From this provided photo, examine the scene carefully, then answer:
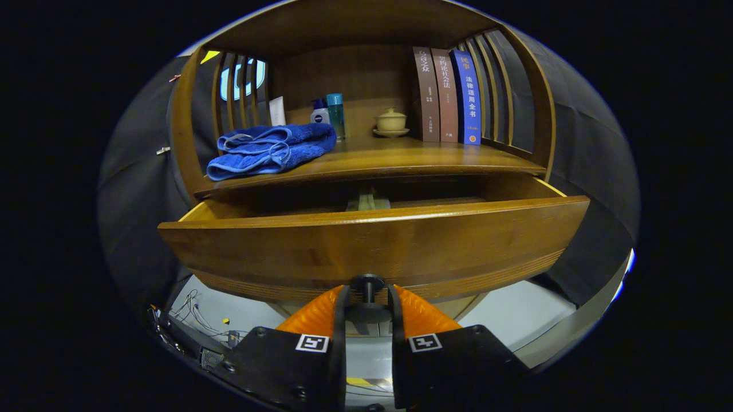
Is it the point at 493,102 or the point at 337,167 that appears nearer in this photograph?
the point at 337,167

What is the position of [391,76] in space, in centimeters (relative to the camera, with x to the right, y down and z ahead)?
(5.6, -42.3, 37.1)

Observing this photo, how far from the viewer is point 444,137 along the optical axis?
1.077ft

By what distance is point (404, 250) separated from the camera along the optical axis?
0.128 meters

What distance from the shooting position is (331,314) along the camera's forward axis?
3.78 inches

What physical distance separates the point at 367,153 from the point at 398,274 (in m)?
0.195

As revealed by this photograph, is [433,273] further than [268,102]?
No

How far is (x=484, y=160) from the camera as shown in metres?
0.203

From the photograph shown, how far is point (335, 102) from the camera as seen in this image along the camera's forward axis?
0.345m

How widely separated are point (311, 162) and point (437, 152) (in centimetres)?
17.7

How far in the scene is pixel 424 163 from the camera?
0.190m

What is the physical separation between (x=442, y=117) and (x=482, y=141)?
108mm

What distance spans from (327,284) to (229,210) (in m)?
0.230

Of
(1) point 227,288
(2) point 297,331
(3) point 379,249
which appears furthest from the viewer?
(1) point 227,288

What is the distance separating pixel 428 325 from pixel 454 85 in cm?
42.6

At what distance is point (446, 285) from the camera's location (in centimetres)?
14.8

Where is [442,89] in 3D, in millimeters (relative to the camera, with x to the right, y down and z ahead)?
(142, -280, 268)

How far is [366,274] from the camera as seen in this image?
140mm

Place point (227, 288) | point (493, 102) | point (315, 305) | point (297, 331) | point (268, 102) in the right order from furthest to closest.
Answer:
point (268, 102) > point (493, 102) > point (227, 288) > point (315, 305) > point (297, 331)

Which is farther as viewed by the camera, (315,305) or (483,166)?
(483,166)

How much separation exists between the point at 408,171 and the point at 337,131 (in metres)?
0.295

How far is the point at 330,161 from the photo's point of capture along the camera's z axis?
22.9cm

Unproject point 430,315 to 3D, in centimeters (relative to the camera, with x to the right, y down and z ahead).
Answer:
(3.5, 6.8, 9.0)
